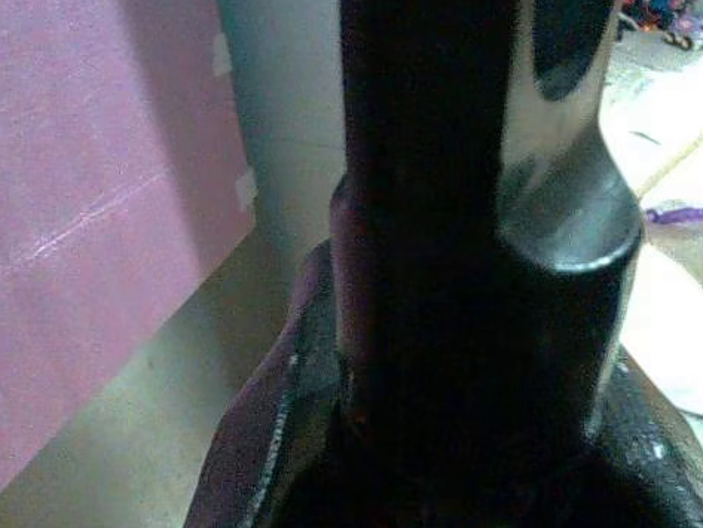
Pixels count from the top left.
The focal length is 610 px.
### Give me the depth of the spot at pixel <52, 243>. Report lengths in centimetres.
Approx. 43.4 cm

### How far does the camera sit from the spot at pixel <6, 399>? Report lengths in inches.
Approx. 16.5 in

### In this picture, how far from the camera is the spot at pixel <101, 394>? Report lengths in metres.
Approx. 0.512 m

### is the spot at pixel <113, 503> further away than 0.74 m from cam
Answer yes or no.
No

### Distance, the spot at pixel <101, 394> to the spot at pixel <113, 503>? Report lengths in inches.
Approx. 4.7 in

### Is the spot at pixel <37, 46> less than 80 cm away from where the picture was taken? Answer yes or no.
Yes

